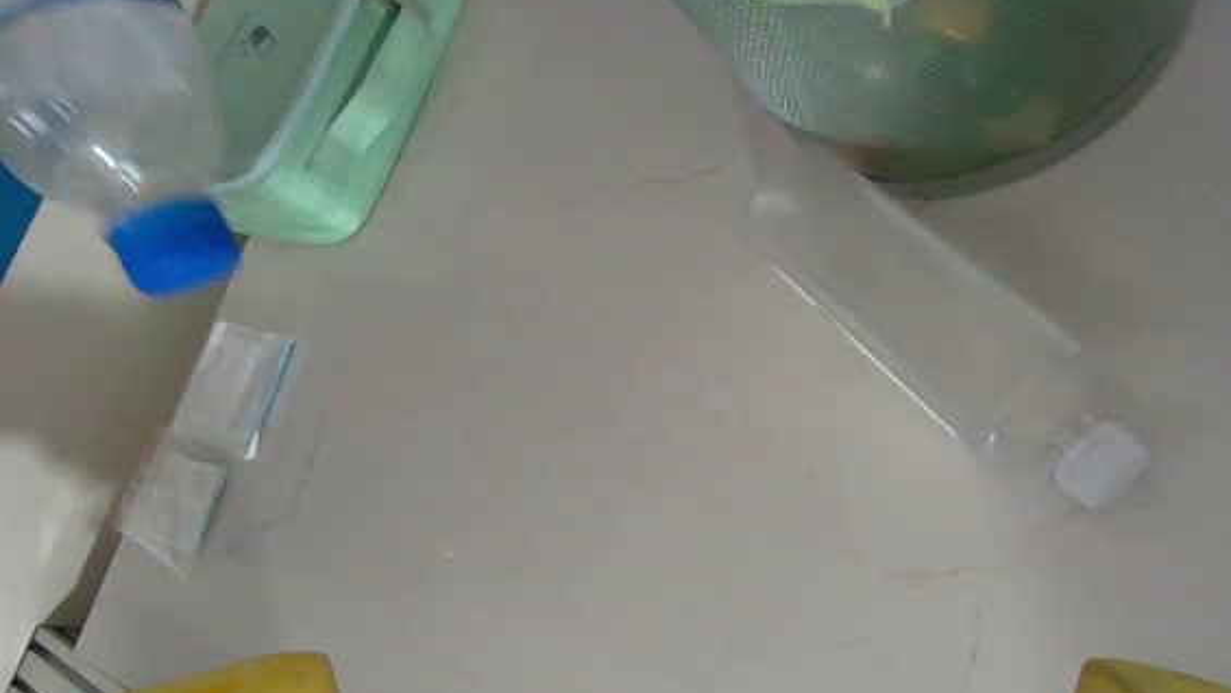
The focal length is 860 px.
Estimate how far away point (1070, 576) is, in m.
0.33
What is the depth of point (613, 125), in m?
0.55
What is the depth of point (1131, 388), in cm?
34.6
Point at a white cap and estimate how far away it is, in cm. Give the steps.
Pixel: (1105, 458)
Endpoints: (1075, 496), (1127, 432)
Span in the image = √((1127 − 1075)² + (496 − 432)²) = 82 px
Actual span ≈ 3.0 cm
Distance from the camera = focal length × actual span ÷ span in the image = 860 × 3.0 ÷ 82 = 31.5 cm
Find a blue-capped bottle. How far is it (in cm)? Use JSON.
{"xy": [110, 103], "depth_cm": 23.2}
